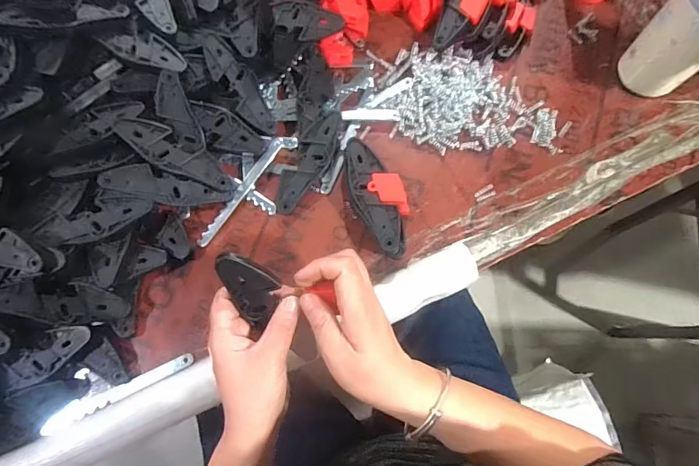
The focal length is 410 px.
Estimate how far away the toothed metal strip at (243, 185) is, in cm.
45.3
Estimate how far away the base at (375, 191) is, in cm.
43.4
